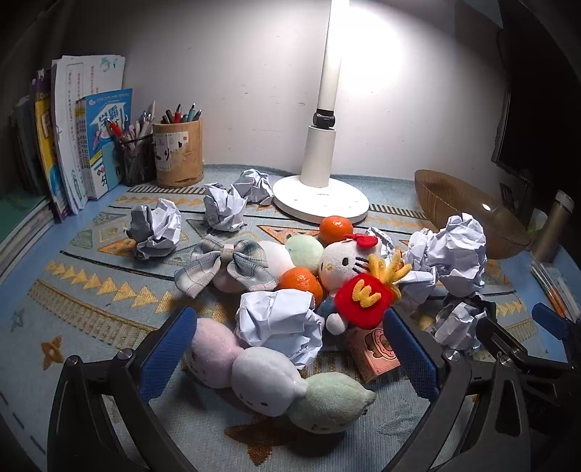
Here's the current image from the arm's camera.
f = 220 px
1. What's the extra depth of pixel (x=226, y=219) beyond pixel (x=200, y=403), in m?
Behind pixel (x=200, y=403), at a greater camera distance, sits pixel (x=226, y=219), by 0.139 m.
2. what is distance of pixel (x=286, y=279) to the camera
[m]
From the look of it, pixel (x=286, y=279) is 0.171 m from the camera.
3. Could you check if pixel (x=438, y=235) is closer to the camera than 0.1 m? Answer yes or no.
No.
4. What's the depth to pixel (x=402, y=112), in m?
The image puts pixel (x=402, y=112) at a depth of 0.345 m.
